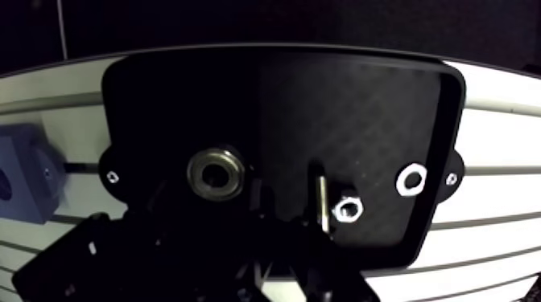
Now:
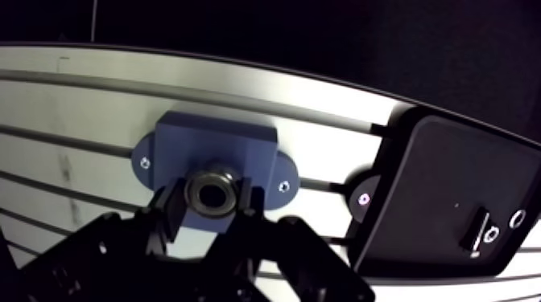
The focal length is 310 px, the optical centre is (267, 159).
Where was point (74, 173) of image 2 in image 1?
out of view
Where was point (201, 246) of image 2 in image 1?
[42, 237]
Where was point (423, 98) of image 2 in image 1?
[134, 44]
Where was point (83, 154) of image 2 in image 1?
out of view
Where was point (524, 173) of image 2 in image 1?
[387, 103]
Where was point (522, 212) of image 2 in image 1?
[420, 169]
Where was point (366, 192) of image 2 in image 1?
[111, 169]
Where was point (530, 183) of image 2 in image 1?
[412, 119]
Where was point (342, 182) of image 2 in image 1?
[97, 162]
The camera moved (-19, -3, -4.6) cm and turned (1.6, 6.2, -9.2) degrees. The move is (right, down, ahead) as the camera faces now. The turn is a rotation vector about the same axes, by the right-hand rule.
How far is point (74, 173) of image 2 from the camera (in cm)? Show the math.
In image 1: out of view, so can't triangulate
Depth ≈ 21.7 cm
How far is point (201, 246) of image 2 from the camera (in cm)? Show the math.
In image 1: (42, 237)
Lens distortion: too large to triangulate
Depth ≈ 24.8 cm
